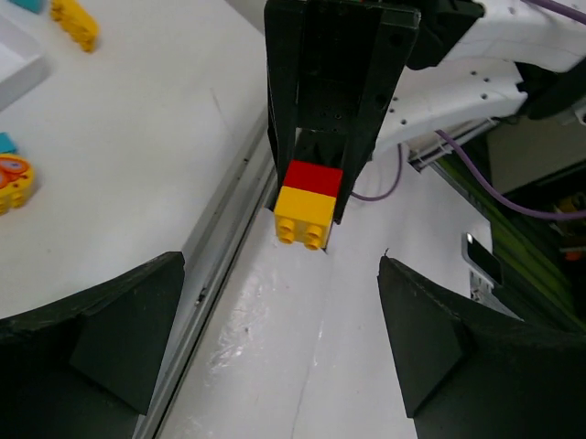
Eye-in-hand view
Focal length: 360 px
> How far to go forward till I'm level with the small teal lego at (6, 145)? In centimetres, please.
17.9
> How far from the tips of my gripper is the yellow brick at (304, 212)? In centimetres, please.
5.8
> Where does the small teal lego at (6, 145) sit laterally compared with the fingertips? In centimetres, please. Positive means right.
-26.0
